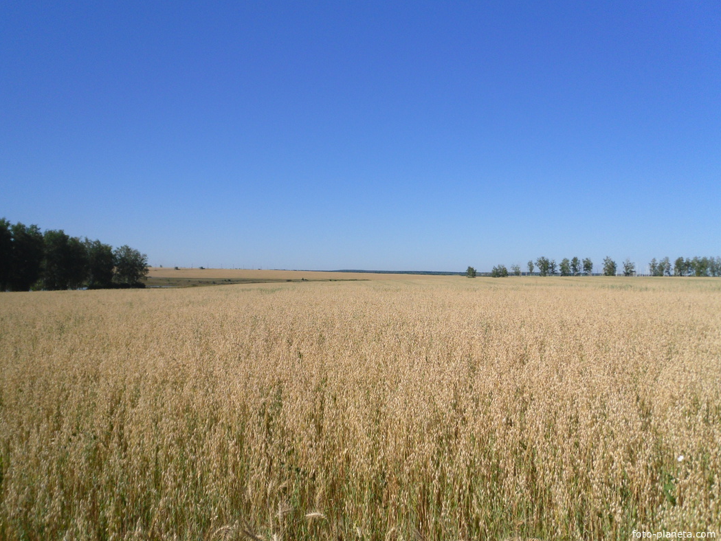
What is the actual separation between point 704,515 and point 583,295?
26428 mm

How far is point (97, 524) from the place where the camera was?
96.9 inches

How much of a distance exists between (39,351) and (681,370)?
12.4 meters

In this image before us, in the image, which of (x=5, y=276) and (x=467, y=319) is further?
(x=5, y=276)

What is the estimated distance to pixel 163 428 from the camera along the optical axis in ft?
11.2

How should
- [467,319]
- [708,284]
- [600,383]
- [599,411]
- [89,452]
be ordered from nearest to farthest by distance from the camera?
[89,452] < [599,411] < [600,383] < [467,319] < [708,284]

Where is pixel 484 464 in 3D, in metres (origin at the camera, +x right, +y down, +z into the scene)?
(1.12, 1.76, 2.92)

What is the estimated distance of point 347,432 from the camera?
3.54 m

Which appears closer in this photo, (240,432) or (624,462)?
(624,462)

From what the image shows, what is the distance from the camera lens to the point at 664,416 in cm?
396

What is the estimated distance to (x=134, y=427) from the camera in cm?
351

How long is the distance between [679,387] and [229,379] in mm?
6629

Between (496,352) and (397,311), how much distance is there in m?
7.50

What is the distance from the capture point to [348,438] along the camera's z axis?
336 centimetres

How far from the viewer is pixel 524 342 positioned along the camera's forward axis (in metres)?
7.95

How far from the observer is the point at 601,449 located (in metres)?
2.98

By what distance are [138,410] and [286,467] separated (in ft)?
7.08

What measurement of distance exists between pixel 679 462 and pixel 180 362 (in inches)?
271

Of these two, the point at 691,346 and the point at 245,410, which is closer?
the point at 245,410

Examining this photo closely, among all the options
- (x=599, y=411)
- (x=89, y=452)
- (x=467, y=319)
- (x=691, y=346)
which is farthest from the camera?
(x=467, y=319)

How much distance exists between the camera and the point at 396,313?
13.2 meters

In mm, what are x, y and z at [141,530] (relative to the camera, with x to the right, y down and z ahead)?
(-1443, 1714, 2080)

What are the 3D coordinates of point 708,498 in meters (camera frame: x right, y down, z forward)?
(2.86, 1.89, 2.69)
